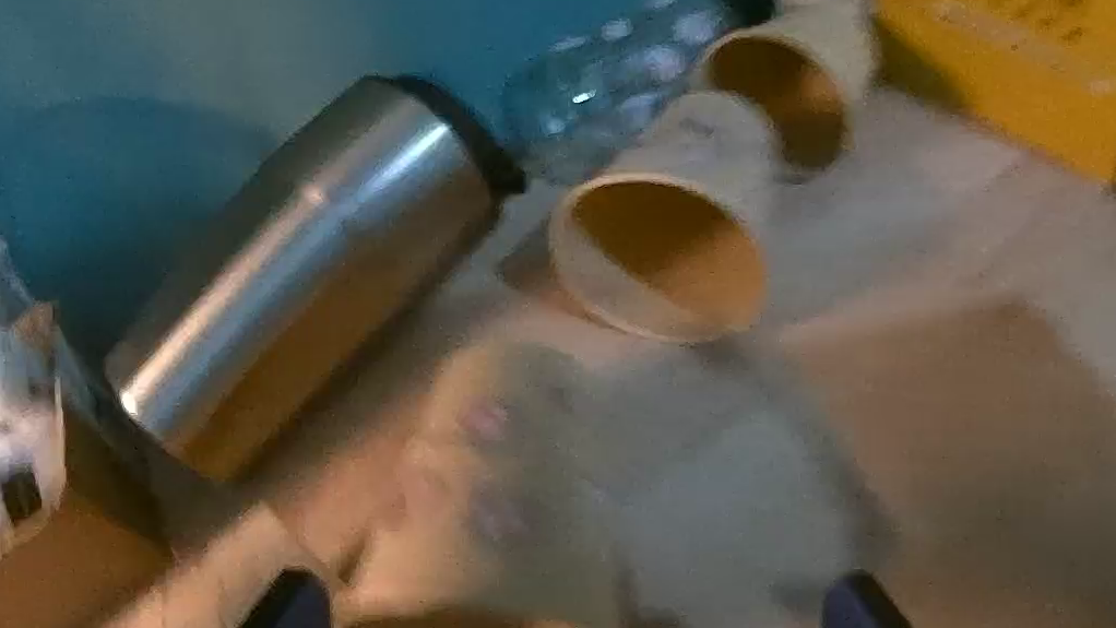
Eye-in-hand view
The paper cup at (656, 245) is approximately 7 cm in width.
